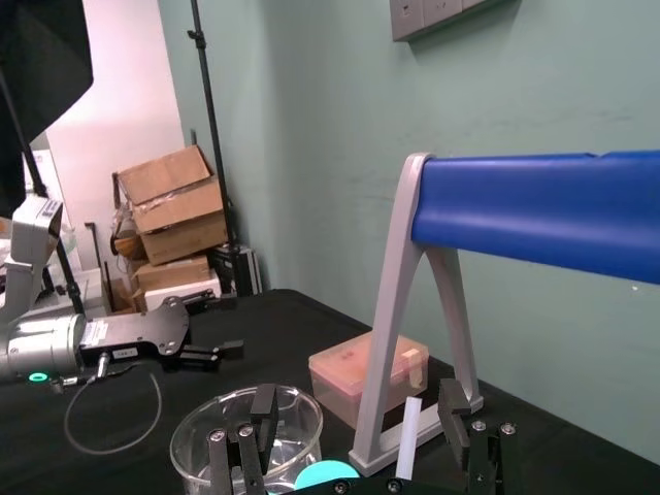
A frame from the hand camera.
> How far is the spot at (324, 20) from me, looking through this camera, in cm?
The spot at (324, 20) sits about 101.8 cm away.
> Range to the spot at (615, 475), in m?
Maybe 0.332 m.
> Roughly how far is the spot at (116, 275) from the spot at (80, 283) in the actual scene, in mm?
Close to 1141 mm.
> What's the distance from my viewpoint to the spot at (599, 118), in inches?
Looks like 21.7 in.
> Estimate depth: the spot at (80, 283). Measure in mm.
Close to 1301 mm.
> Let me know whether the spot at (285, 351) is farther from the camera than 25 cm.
Yes
